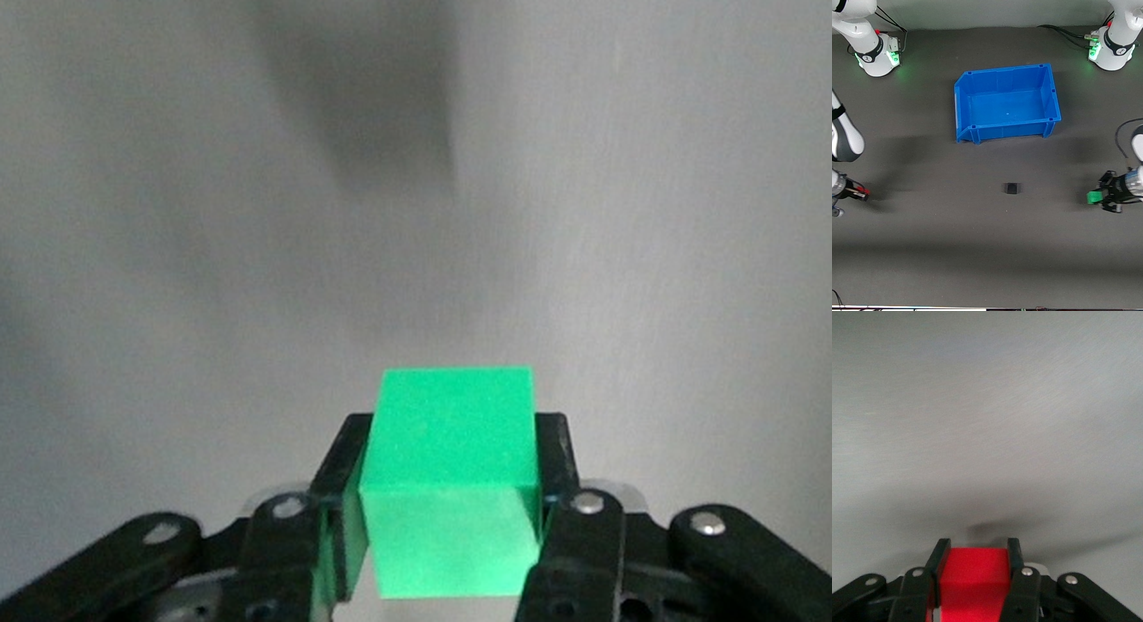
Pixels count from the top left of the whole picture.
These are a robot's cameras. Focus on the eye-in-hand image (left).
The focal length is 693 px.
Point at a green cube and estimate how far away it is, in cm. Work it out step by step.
Location: (455, 480)
Edge pixels: (448, 368), (452, 597)
Span in pixels = sqrt((452 - 448)^2 + (597 - 368)^2) = 229 px
Physical span: about 4.6 cm
Depth = focal length * physical span / span in pixels = 693 * 4.6 / 229 = 13.9 cm
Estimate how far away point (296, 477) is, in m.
0.288
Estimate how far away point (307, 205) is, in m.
0.224
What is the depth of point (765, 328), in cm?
26.1
